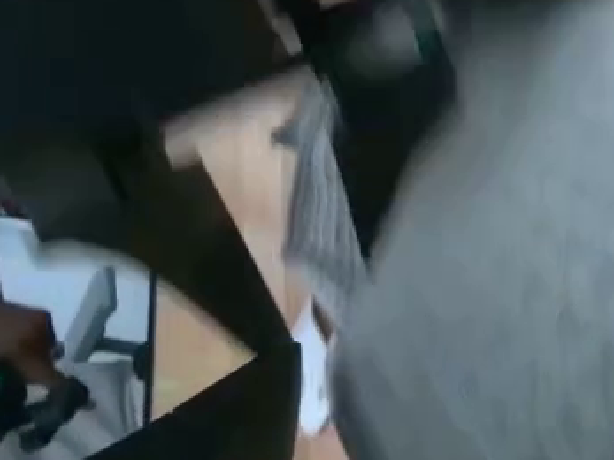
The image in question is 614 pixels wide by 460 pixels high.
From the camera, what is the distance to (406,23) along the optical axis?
133 millimetres

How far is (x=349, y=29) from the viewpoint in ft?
0.441

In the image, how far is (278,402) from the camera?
0.086m

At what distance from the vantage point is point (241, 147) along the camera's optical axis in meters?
0.346

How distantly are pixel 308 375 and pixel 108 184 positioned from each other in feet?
0.413

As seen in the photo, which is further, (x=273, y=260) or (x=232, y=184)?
(x=232, y=184)

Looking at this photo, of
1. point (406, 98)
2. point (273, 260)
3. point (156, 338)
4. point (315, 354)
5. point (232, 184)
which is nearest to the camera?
point (406, 98)

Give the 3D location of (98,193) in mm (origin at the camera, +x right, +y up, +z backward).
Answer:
(-47, 8, -138)

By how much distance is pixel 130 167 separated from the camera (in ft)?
0.453

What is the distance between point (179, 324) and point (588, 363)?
336 mm

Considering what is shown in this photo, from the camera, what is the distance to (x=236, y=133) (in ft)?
1.179

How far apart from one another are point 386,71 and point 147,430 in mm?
94

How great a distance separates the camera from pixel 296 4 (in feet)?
0.427

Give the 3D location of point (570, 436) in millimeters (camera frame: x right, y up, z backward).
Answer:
(38, -29, -76)

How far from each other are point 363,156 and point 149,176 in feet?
0.166

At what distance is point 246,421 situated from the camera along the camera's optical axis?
0.073 meters

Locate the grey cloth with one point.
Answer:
(563,248)

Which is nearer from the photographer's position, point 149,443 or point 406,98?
point 149,443
